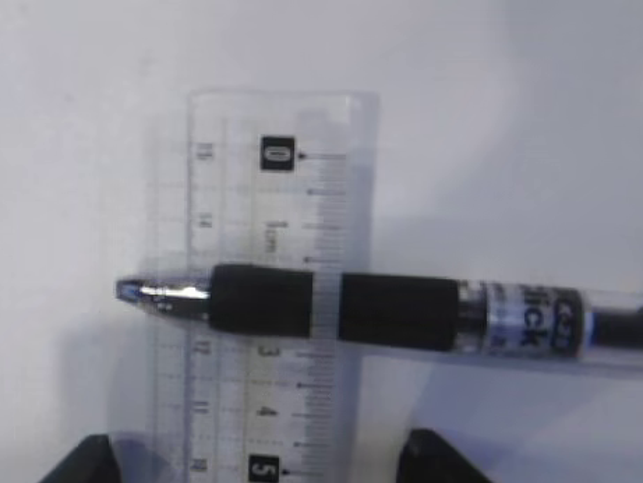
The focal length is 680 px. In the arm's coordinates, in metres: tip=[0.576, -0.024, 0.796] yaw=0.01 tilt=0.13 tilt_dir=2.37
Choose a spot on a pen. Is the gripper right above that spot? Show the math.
Pen: pixel (413, 313)
Where the gripper would land: (252, 452)
Error right in the picture ≈ 0.025 m
Error up in the picture ≈ 0.029 m
Picture right, in the arm's axes = (cos(yaw), sin(yaw)) = (cos(0.01), sin(0.01)) = (1.000, 0.010)
Picture up, in the arm's axes = (-sin(yaw), cos(yaw)) = (-0.010, 1.000)
Move = error right · picture right + error up · picture up = 0.025 · (1.000, 0.010) + 0.029 · (-0.010, 1.000) = (0.025, 0.029) m
Target = tip + move = (0.576, -0.024) + (0.025, 0.029) = (0.601, 0.005) m
Distance to move = √(0.025² + 0.029²) = 0.038 m
Lined up (within 0.02 m)? 0.038 ≥ 0.02, so no
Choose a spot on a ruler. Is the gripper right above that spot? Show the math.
Ruler: pixel (251, 187)
Where the gripper would land: (252, 452)
Error right in the picture ≈ -0.001 m
Error up in the picture ≈ 0.046 m
Picture right, in the arm's axes = (cos(yaw), sin(yaw)) = (cos(0.01), sin(0.01)) = (1.000, 0.010)
Picture up, in the arm's axes = (-sin(yaw), cos(yaw)) = (-0.010, 1.000)
Move = error right · picture right + error up · picture up = -0.001 · (1.000, 0.010) + 0.046 · (-0.010, 1.000) = (-0.001, 0.046) m
Target = tip + move = (0.576, -0.024) + (-0.001, 0.046) = (0.575, 0.022) m
Distance to move = √((-0.001)² + 0.046²) = 0.046 m
Lined up (within 0.02 m)? 0.046 ≥ 0.02, so no
